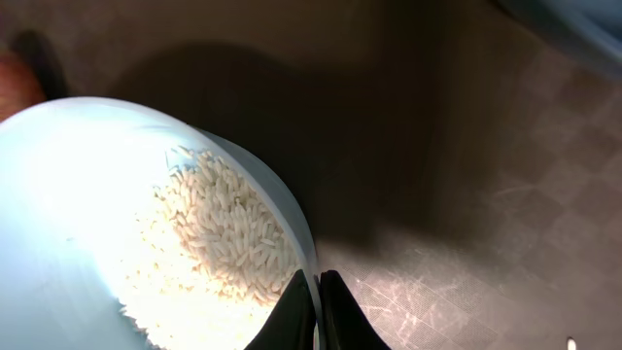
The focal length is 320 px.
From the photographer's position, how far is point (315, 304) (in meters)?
0.074

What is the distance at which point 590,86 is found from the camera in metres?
0.094

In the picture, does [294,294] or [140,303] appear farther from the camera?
[140,303]

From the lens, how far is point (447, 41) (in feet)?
0.328

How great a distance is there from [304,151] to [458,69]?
5.7 centimetres

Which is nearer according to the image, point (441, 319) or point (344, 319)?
point (344, 319)

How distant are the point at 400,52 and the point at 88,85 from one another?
123mm

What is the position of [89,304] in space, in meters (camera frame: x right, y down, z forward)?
(-0.089, 0.052, 0.125)

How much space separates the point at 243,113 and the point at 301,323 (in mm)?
78

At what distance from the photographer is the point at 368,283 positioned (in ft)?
0.386

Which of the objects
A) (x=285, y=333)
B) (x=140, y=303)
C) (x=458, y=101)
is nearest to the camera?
(x=285, y=333)

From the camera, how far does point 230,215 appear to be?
4.58 inches

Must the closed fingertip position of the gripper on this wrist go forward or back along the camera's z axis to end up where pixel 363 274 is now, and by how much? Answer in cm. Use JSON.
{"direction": "forward", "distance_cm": 2.2}

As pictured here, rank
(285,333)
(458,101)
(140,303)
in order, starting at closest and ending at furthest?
(285,333) < (458,101) < (140,303)

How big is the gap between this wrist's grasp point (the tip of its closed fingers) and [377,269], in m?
0.032

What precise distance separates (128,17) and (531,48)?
0.141m

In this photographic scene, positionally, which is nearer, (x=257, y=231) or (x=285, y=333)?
(x=285, y=333)

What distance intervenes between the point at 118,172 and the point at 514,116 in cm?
14.1

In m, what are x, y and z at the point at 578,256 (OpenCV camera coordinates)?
(0.087, 0.026, 0.102)

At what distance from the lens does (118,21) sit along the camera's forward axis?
121mm

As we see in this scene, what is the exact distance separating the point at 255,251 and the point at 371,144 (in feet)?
0.187

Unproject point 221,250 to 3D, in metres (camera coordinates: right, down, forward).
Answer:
(-0.035, 0.028, 0.119)

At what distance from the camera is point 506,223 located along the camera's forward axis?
10.5 cm

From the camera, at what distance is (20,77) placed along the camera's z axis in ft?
0.398

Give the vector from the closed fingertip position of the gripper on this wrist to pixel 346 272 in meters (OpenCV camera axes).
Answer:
(0.013, 0.003, 0.024)

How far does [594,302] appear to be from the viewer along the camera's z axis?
104 millimetres

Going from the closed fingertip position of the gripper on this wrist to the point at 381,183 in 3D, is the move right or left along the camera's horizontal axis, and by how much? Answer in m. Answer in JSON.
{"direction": "right", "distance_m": 0.025}
